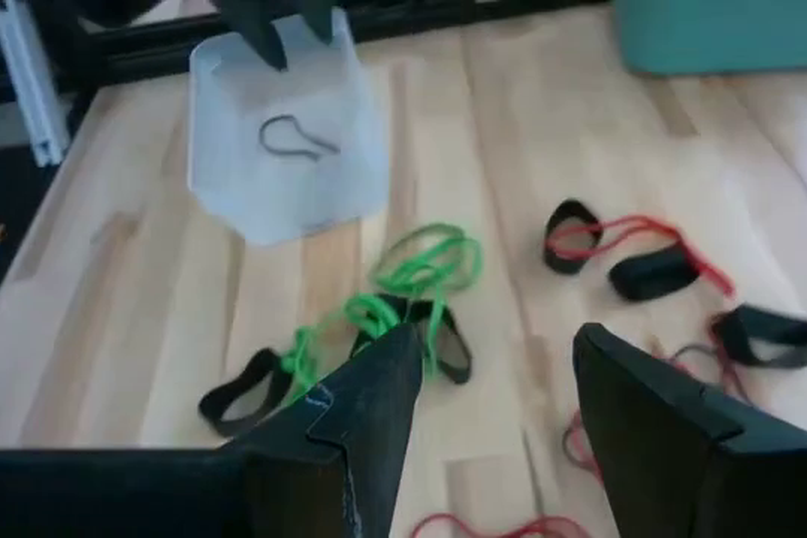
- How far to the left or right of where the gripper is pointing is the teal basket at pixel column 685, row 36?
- right by 163 millimetres
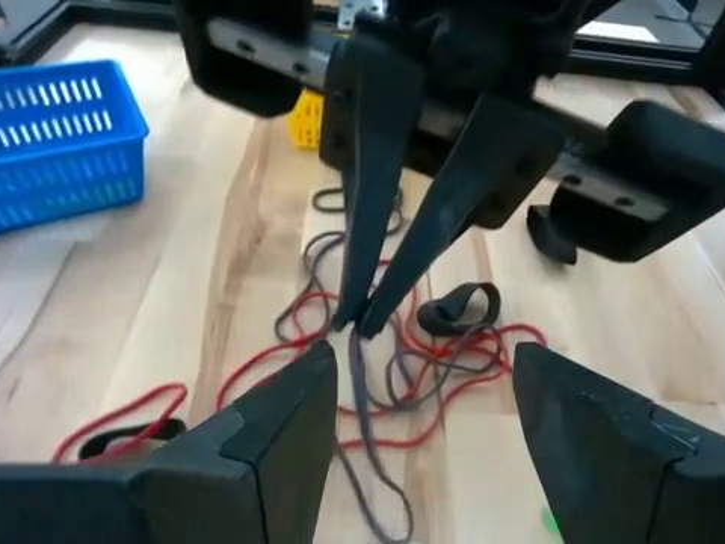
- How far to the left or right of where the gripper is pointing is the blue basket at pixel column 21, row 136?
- left by 279 millimetres
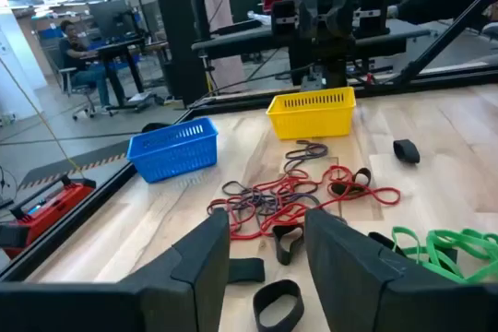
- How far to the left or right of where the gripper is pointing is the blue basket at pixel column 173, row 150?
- left by 119 millimetres
